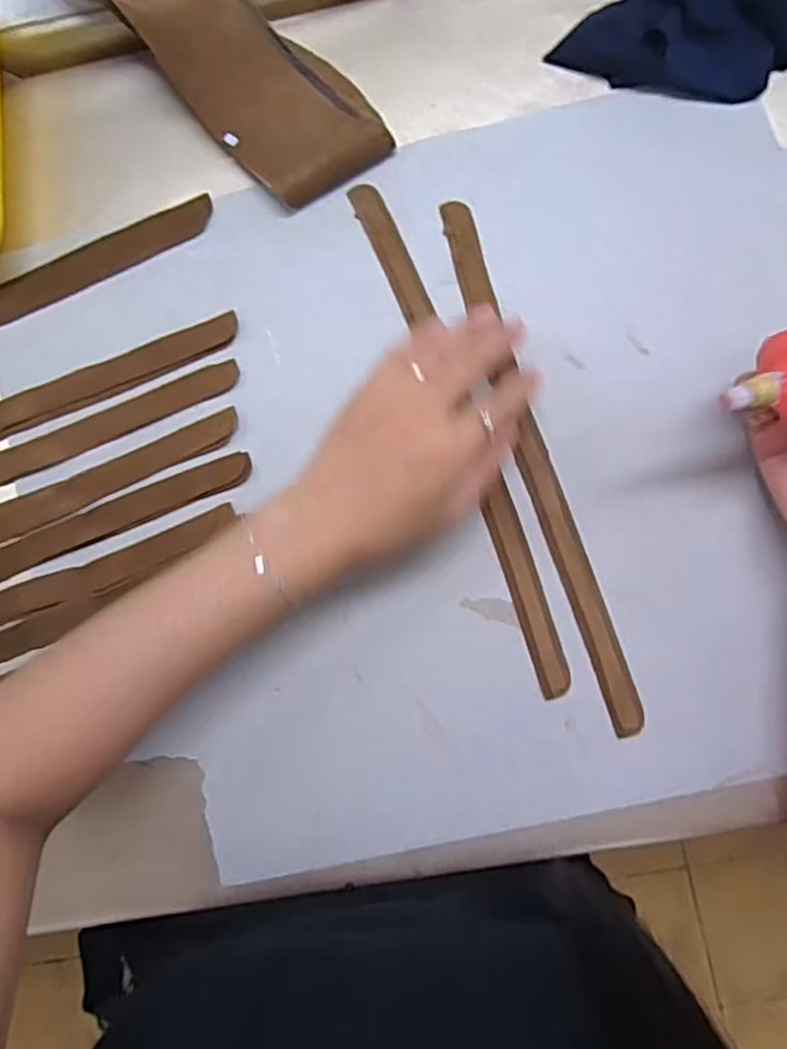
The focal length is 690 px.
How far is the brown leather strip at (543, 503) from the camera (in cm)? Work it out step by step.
Endpoints: (446, 203), (631, 736)
Actual size ≈ 32.6 cm
Apparent size = sqrt((631 - 446)^2 + (736 - 203)^2) = 564 px
Distance from the camera = focal length * actual size / apparent size = 690 * 32.6 / 564 = 39.9 cm
